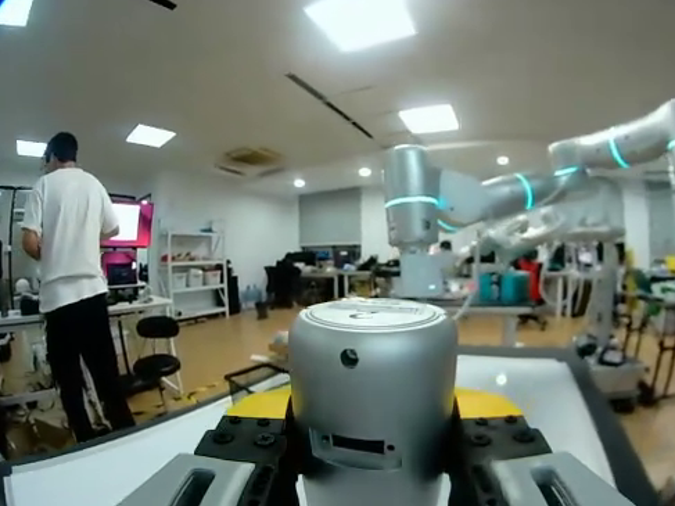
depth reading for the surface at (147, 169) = 4.25 m.
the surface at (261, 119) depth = 3.16 m.
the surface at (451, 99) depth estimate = 2.58 m.
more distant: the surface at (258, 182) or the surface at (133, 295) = The surface at (258, 182).
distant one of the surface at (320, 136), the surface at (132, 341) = The surface at (320, 136).
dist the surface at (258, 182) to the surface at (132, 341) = 3.79 m.
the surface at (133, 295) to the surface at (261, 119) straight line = 2.40 m.
